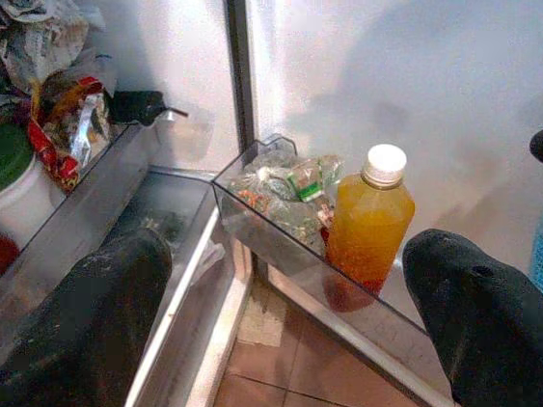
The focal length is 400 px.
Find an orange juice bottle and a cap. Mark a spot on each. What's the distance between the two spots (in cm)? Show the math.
Orange juice bottle: at (374, 206), depth ≈ 28.9 cm
Cap: at (386, 161), depth ≈ 27.2 cm
Gap in the image plane ≈ 3.0 cm
Depth gap = 28.9 - 27.2 = 1.7 cm
Straight-line distance = √(gap in the image plane² + depth gap²) = √(3.0² + 1.7²) = 3.4 cm
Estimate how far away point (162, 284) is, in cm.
10.0
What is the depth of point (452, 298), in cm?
8.0
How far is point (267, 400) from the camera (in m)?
0.758
